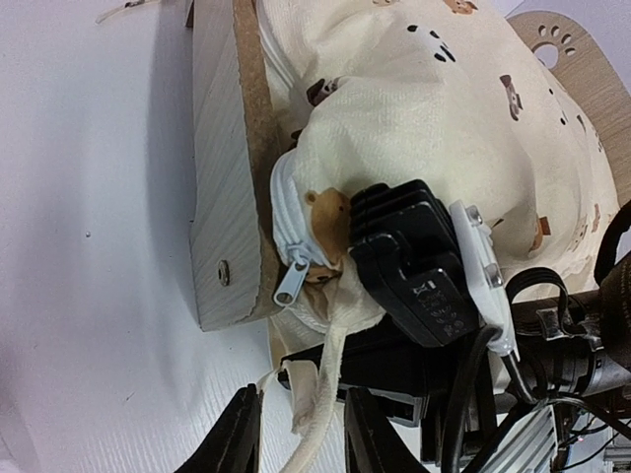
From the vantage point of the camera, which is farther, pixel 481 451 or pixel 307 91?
pixel 307 91

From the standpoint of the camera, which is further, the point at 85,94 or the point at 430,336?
the point at 85,94

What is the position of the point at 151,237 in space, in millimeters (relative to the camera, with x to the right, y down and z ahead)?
(-115, 5, 232)

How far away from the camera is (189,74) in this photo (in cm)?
29.6

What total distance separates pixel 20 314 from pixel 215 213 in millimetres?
166

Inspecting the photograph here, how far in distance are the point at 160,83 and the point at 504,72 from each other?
11.30 inches

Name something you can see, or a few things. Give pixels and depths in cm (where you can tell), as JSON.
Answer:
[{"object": "footboard", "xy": [229, 187], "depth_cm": 14.2}, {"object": "zipper", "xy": [293, 281], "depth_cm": 11.0}, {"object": "cloth tie", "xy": [320, 394]}]

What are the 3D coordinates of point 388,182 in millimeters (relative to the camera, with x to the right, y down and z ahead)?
(25, -14, 98)

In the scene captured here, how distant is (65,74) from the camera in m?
0.235

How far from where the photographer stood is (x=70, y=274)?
0.641 ft

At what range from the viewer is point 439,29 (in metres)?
0.147

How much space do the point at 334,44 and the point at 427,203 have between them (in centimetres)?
9.6

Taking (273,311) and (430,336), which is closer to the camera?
(430,336)

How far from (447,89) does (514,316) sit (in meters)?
0.107

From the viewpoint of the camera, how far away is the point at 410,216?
8.1 centimetres

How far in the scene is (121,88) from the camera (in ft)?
0.846

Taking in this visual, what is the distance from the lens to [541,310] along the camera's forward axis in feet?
0.422

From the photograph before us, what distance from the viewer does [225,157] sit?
0.146m
